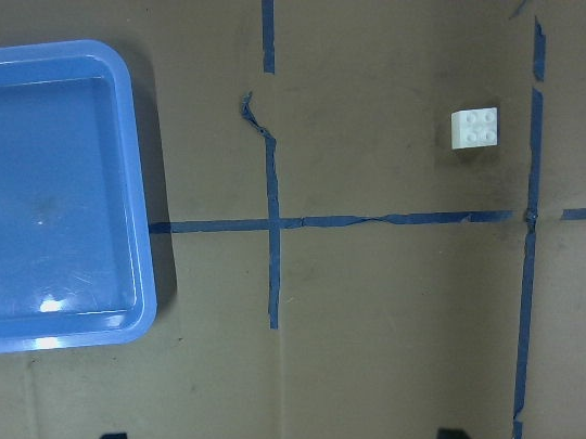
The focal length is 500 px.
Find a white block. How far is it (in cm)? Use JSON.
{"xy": [474, 127], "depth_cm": 43.2}
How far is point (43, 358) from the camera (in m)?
0.50
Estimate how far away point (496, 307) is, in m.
0.48
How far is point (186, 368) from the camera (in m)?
0.50
